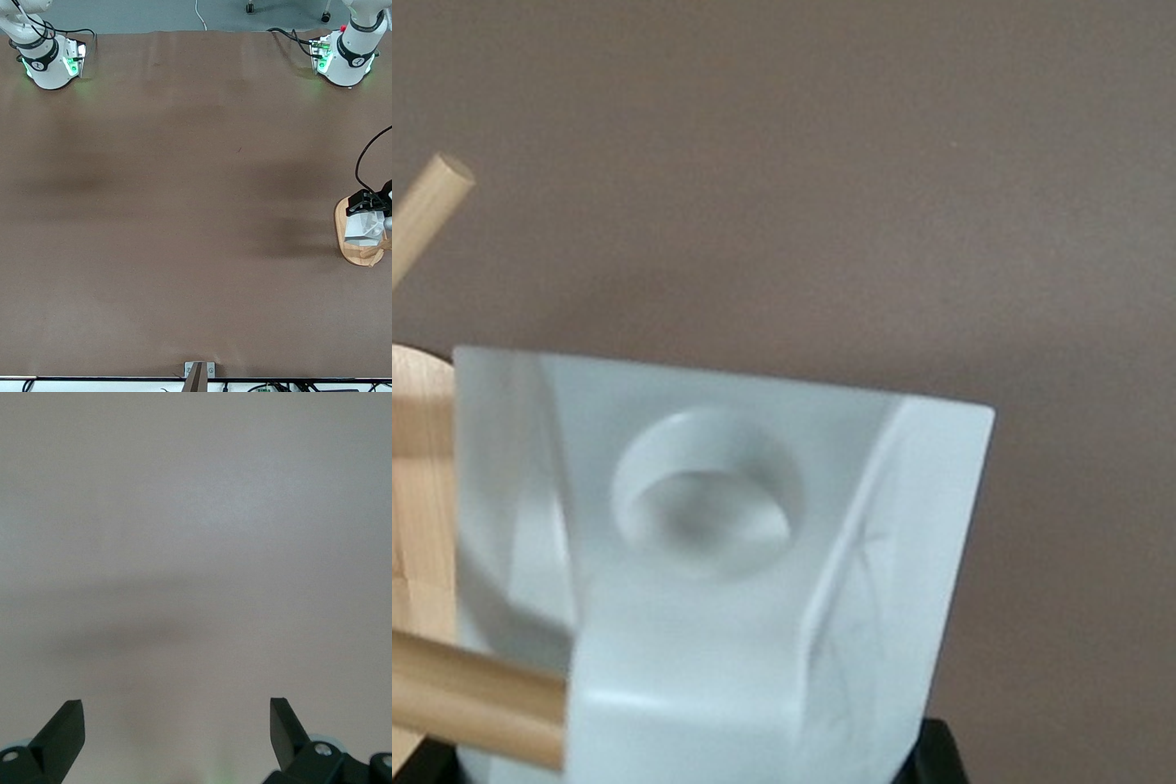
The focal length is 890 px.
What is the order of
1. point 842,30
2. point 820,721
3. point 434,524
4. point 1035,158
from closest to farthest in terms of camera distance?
point 820,721 → point 434,524 → point 842,30 → point 1035,158

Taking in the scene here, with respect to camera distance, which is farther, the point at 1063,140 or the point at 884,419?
the point at 1063,140

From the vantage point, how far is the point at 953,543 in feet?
0.420

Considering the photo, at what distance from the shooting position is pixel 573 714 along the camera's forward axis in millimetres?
93

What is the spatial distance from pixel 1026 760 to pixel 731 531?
1.219ft

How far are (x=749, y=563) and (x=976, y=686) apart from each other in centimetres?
34.1

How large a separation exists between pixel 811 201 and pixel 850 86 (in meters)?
0.053

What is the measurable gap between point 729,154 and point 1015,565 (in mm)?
227

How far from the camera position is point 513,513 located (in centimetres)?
11.0

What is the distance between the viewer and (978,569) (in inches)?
16.22

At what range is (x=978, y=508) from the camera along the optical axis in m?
0.411

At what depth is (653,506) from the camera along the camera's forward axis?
0.109 meters

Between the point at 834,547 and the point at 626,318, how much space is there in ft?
0.890

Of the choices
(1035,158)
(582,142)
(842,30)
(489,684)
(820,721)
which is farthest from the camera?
(1035,158)

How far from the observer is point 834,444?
114 mm

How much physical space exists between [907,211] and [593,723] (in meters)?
0.334

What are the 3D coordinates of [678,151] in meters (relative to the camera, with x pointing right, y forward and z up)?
(-0.044, 0.371, 0.099)

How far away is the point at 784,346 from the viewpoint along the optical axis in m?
0.384

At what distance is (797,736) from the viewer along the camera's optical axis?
9.9cm

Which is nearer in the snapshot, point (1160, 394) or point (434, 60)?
point (434, 60)

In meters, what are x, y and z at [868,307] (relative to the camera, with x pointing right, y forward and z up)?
(0.037, 0.395, 0.036)

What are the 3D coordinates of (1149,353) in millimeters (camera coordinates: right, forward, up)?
(175, 433, 18)

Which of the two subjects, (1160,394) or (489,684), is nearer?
(489,684)
